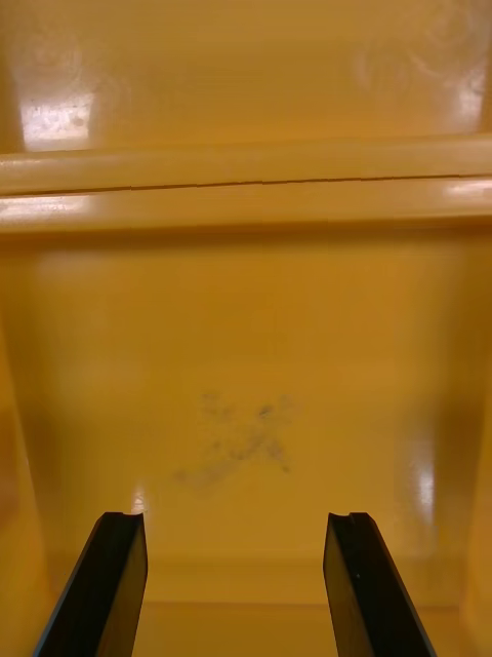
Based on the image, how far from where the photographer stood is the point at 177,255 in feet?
0.766

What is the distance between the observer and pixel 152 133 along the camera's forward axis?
21.8 cm

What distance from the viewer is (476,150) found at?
15.6 cm

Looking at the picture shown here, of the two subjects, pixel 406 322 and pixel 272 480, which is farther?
pixel 272 480

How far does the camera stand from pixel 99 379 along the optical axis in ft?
0.835

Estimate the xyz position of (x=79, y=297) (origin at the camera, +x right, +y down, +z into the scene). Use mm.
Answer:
(-95, -19, 242)

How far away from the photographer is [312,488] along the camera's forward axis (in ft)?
0.879

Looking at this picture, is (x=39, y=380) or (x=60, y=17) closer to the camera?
(x=60, y=17)

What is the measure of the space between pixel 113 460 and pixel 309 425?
5.17 inches

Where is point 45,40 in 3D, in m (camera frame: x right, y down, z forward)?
(-0.100, -0.150, 0.208)

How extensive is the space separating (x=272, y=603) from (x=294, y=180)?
11.43 inches

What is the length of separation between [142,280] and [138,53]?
119 millimetres

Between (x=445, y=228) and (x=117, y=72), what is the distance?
0.196 meters

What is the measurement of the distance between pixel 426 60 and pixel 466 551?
12.00 inches

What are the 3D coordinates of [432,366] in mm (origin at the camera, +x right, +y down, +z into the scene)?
(118, 24, 244)

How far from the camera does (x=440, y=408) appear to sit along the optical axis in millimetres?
251

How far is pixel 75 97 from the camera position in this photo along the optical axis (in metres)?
0.215

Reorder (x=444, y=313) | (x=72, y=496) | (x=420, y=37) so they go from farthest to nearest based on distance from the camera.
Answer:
1. (x=72, y=496)
2. (x=444, y=313)
3. (x=420, y=37)

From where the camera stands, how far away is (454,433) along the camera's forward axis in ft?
0.836

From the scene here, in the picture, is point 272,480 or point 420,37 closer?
point 420,37

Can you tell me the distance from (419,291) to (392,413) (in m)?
0.078

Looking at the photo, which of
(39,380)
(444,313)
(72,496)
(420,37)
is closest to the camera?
(420,37)

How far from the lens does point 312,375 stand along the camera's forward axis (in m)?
0.248
